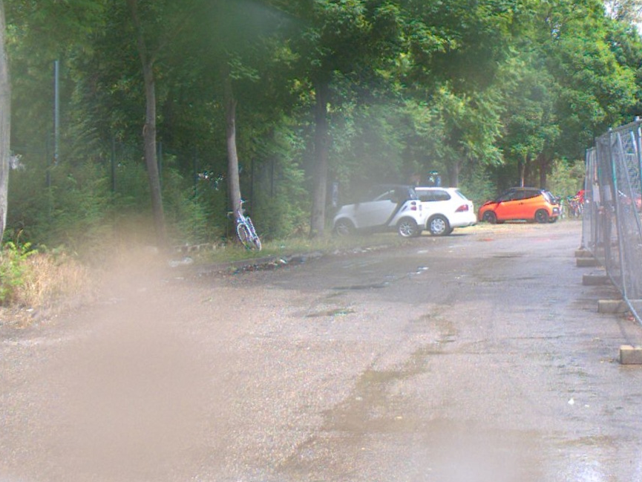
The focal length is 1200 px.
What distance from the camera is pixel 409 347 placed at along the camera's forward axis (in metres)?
11.4

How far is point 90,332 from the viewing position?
500 inches

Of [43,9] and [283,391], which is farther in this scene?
[43,9]

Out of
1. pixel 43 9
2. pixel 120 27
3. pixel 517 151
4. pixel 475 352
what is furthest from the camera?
pixel 517 151

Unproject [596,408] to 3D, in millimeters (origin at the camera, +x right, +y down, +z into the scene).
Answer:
(1900, 1099, 8268)

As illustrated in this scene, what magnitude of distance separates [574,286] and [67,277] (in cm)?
685

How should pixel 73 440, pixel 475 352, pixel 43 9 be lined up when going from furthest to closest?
pixel 43 9 → pixel 475 352 → pixel 73 440

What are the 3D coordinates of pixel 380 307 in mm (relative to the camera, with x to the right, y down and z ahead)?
(737, 774, 14791)

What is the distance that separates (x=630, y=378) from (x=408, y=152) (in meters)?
35.9

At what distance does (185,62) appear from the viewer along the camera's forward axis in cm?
2681

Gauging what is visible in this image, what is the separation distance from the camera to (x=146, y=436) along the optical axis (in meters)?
7.46

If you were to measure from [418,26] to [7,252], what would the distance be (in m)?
14.1

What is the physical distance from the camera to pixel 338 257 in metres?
24.4

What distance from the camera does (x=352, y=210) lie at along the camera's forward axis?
35348 millimetres

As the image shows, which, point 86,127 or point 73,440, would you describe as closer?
point 73,440

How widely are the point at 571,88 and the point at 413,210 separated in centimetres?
3474

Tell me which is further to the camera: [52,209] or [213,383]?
[52,209]

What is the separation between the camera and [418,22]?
26862 mm

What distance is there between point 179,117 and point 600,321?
2164 cm

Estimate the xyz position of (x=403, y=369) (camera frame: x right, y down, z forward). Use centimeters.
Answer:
(70, 103, 1015)

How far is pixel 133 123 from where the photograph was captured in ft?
75.6

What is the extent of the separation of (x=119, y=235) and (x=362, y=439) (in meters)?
13.7

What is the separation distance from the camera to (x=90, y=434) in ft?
24.9
